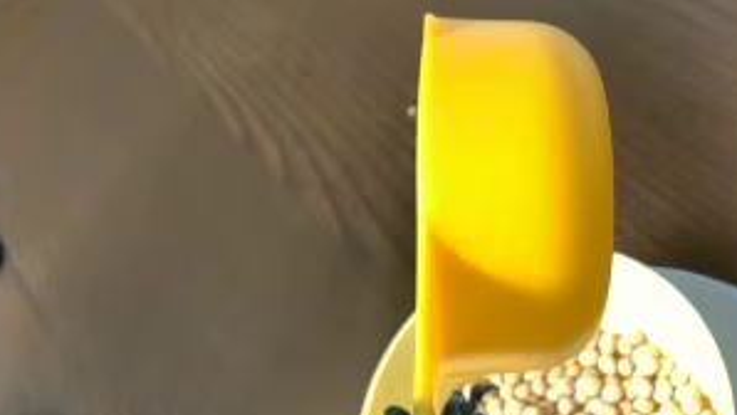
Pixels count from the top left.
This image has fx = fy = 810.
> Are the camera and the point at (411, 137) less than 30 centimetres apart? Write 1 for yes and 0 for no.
0
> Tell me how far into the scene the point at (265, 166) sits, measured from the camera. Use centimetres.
50.6 centimetres.
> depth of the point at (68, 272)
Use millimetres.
572 millimetres.
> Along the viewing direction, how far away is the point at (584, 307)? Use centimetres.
10.2 centimetres.
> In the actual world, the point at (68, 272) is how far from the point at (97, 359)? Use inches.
3.7 inches.
